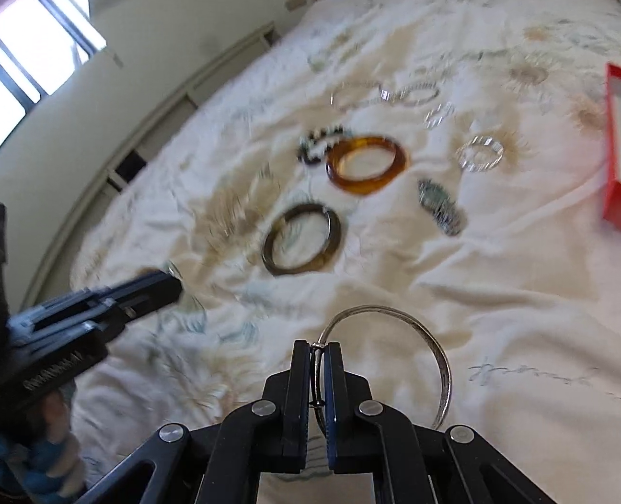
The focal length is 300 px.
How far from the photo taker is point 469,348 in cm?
14.2

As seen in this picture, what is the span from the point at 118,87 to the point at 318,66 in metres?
1.236

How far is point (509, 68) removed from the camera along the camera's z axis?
9.88 inches

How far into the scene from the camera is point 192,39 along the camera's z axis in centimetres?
133.0

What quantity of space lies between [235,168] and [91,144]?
4.203ft

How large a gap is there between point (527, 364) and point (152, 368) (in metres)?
0.274

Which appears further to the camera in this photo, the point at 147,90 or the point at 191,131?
the point at 147,90

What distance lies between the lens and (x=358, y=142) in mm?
294

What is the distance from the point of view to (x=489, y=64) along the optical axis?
0.271 metres

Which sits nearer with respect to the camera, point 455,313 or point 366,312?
point 455,313

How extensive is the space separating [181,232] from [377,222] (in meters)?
0.237

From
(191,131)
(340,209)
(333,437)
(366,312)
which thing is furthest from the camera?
(191,131)

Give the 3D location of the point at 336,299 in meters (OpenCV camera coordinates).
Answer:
(0.017, 0.030, 0.186)

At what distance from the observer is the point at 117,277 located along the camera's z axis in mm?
409

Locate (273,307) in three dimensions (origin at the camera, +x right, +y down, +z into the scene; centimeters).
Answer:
(-2.8, 4.1, 21.9)

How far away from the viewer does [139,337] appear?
244mm

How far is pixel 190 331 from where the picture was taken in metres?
0.240

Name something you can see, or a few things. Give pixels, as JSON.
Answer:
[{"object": "thin silver bangle", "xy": [424, 336]}]
